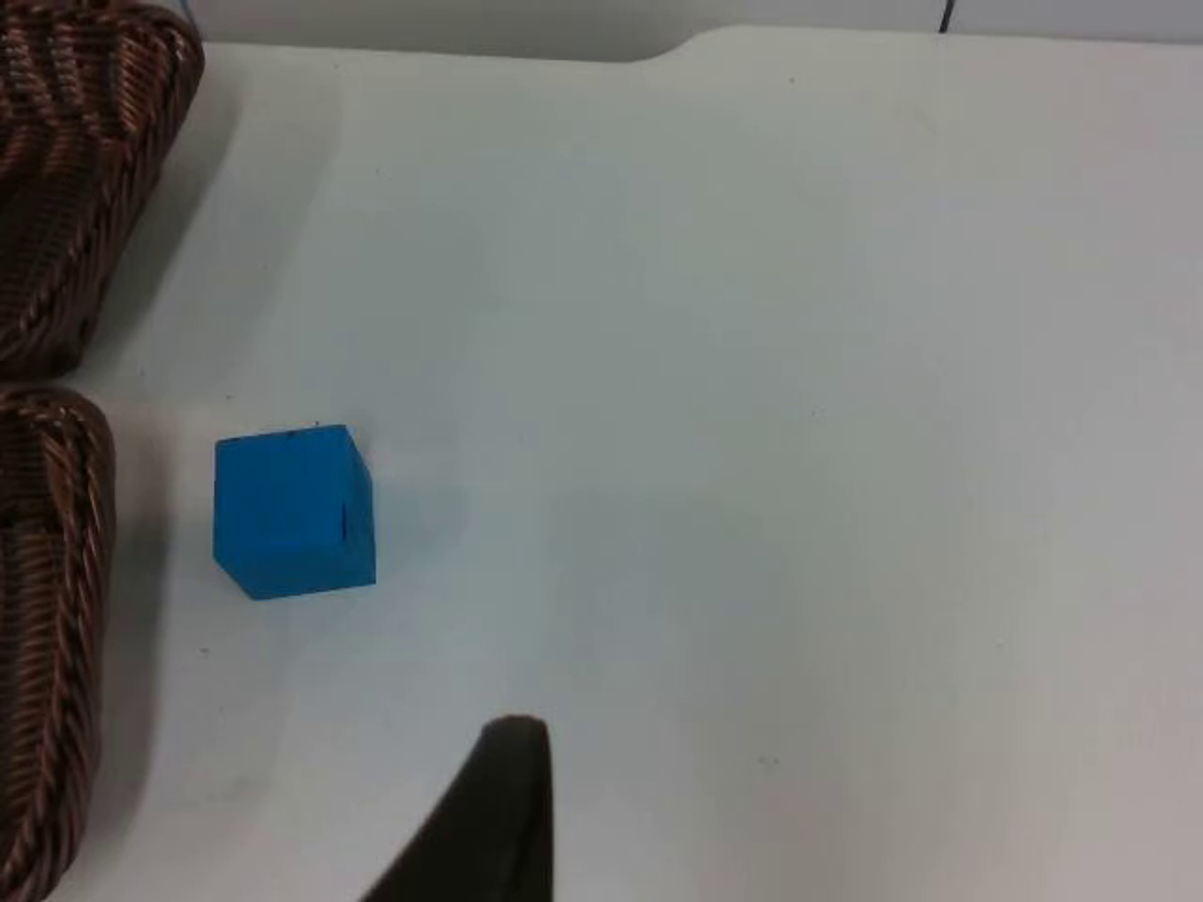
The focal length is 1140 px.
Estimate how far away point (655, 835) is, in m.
0.416
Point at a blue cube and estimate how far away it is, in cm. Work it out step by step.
Pixel: (294, 512)
Opposite edges: (281, 433), (302, 595)
Size in pixels = √((302 - 281)² + (595 - 433)²) = 163 px
True size ≈ 6.6 cm
Distance = focal length × true size / size in pixels = 1140 × 6.6 / 163 = 46.2 cm
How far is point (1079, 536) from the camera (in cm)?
46.0
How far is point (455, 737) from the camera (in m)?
0.435
